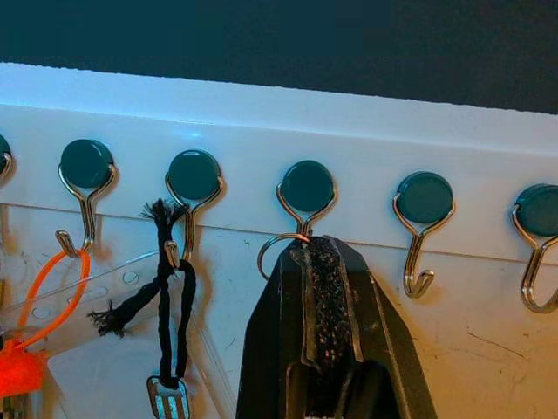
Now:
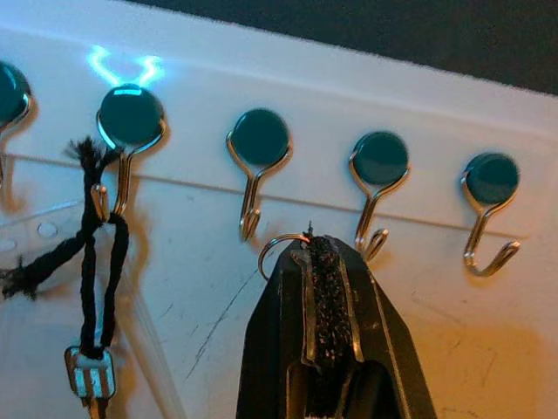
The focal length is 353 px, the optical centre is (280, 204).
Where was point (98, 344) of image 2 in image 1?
[174, 375]
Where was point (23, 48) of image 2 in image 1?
[108, 127]
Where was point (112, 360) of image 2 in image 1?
[185, 389]
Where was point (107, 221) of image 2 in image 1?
[177, 268]
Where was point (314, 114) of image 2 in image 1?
[356, 161]
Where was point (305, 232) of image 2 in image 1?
hidden
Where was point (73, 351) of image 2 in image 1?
[154, 380]
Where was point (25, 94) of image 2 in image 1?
[110, 165]
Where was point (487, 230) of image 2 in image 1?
[545, 263]
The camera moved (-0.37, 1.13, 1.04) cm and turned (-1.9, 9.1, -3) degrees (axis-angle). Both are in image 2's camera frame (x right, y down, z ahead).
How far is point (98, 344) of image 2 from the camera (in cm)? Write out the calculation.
Same point in image 1: (174, 375)
Lens distortion: small
With the camera's turn undone = (174, 375) rotated by (1.9, -9.1, 3) degrees = (102, 364)
Shift in y = 364 - 344 = 20 px
Pixels from centre = 364 - 204 = 160 px
Depth = (focal length * move down - pixels from centre * move ahead) / shift = (353 * 1.13 - 160 * 1.04) / 20 = (398.89 - 166.4) / 20 = 232.49 / 20 = 11.6 cm
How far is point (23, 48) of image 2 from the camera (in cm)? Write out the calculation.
Same point in image 1: (108, 127)
Lens distortion: small
With the camera's turn undone = (108, 127) rotated by (1.9, -9.1, 3) degrees = (35, 95)
Shift in y = 95 - 48 = 47 px
Pixels from centre = 95 - 204 = -109 px
Depth = (focal length * move down - pixels from centre * move ahead) / shift = (353 * 1.13 - (-109) * 1.04) / 47 = (398.89 - (-113.36)) / 47 = 512.25 / 47 = 10.9 cm
